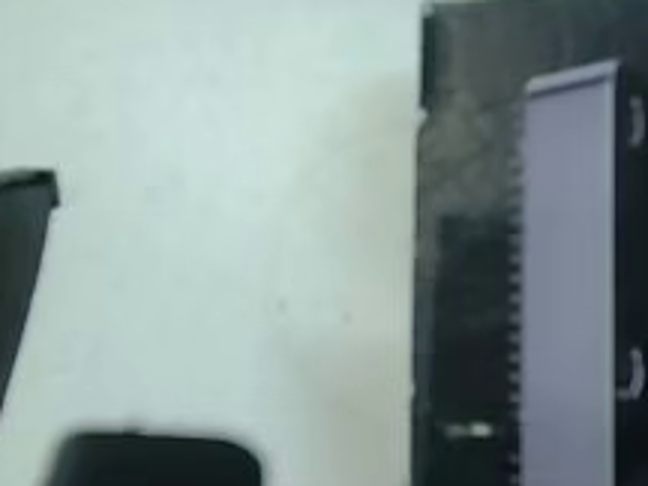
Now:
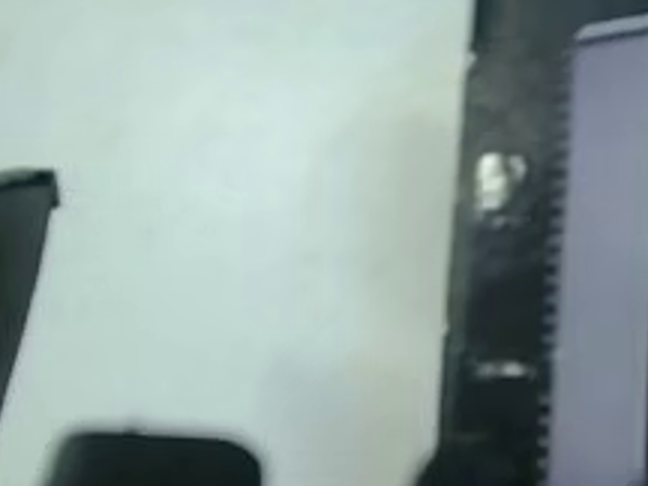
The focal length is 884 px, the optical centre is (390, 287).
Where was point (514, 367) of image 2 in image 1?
[482, 428]
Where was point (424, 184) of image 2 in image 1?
[386, 227]
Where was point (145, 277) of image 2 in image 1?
[115, 332]
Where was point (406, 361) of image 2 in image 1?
[379, 406]
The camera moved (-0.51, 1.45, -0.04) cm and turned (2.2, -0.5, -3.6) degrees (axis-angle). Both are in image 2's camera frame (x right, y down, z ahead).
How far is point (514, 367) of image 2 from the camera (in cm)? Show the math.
Match in image 1: (482, 428)
Lens distortion: small
Corrected for the turn = (482, 428) rotated by (-2.2, 0.5, 3.6) degrees = (480, 469)
Parallax in y = 469 - 367 = 102 px
Pixels from centre = 469 - 287 = 182 px
Depth = (focal length · move down - pixels from centre · move ahead) / parallax = (884 · 1.45 - 182 · (-0.04)) / 102 = (1281.8 - (-7.28)) / 102 = 1289.08 / 102 = 12.6 cm
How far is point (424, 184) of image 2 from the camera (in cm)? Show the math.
Match in image 1: (386, 227)
Lens distortion: small
Corrected for the turn = (386, 227) rotated by (-2.2, 0.5, 3.6) degrees = (396, 261)
Parallax in y = 261 - 184 = 77 px
Pixels from centre = 261 - 287 = -26 px
Depth = (focal length · move down - pixels from centre · move ahead) / parallax = (884 · 1.45 - (-26) · (-0.04)) / 77 = (1281.8 - 1.04) / 77 = 1280.76 / 77 = 16.6 cm
